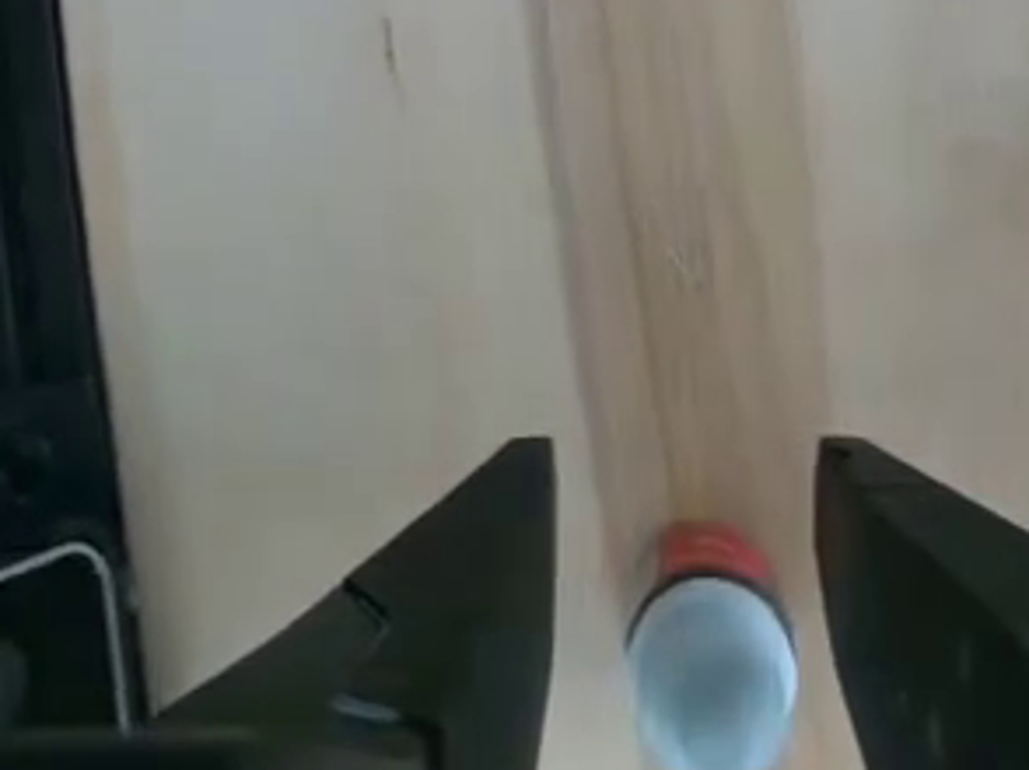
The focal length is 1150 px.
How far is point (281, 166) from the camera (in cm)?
15.2
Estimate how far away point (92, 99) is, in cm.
15.5
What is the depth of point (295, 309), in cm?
15.3
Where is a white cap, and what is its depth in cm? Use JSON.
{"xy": [712, 642], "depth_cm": 11.6}
